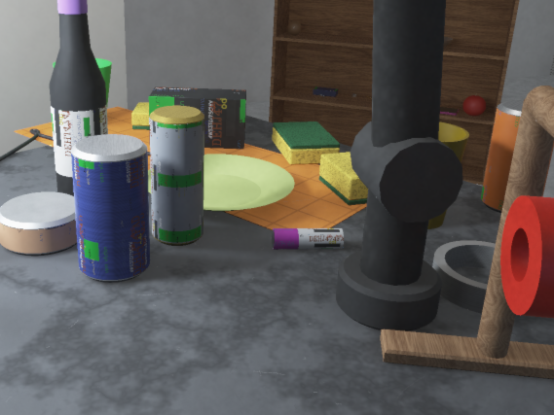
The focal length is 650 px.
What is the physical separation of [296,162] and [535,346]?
1.436 feet

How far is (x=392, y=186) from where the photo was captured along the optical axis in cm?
48.6

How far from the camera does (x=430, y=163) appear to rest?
1.590 feet

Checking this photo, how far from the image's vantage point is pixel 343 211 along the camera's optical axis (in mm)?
749

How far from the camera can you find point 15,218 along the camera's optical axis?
0.609 m

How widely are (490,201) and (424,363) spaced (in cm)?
33.4

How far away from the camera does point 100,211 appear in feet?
1.793

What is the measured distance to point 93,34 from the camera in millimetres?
1234

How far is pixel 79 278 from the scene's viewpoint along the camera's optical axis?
1.912 feet

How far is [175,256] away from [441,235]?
28.5cm

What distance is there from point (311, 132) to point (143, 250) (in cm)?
40.7

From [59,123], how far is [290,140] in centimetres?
32.7

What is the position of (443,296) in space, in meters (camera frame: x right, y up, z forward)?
(0.147, -0.079, 0.592)

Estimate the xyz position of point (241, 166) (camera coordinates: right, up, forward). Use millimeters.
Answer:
(-45, 53, 834)

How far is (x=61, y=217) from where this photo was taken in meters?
0.617

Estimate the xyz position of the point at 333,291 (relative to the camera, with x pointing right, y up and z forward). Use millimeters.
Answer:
(50, -75, 590)

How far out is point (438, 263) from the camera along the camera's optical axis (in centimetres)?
59.8
